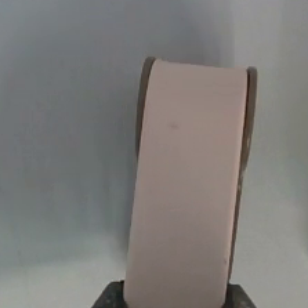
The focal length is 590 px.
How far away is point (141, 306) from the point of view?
0.121 metres

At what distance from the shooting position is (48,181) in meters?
0.156

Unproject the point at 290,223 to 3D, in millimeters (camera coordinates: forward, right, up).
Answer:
(178, 42, -21)

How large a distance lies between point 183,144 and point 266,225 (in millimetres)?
59

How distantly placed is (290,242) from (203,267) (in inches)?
2.55

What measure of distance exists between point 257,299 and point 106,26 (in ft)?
0.297

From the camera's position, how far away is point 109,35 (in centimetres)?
15.8

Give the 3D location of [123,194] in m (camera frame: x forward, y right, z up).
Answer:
(0.162, -0.008, -0.011)

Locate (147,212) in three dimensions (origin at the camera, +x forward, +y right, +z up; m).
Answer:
(0.126, -0.001, -0.012)

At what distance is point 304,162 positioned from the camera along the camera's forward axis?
0.178m

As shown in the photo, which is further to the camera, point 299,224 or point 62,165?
point 299,224

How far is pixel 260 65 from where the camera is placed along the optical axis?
0.171 meters

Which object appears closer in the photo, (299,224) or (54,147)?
(54,147)

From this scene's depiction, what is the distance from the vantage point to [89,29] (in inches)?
6.14

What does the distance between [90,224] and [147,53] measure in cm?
4.8

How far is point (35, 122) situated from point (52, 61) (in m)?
0.016

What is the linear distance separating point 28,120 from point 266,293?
0.286 feet

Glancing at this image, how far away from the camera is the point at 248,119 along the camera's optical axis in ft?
0.482

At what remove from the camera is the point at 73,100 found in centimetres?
15.6

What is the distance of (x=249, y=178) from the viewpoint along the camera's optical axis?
0.567 ft
